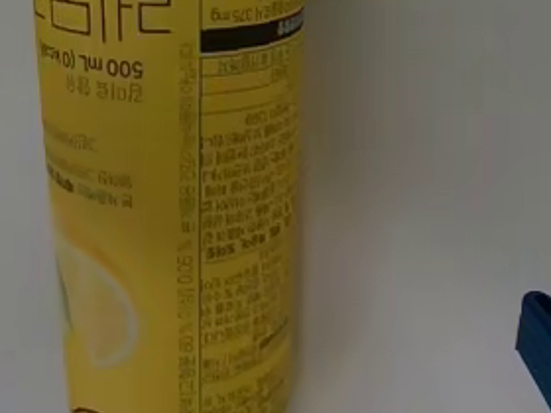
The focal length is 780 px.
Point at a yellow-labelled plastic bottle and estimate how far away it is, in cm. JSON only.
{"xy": [170, 79], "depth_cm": 15.8}
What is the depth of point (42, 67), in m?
0.174
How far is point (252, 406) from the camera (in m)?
0.196
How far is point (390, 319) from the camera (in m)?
0.212
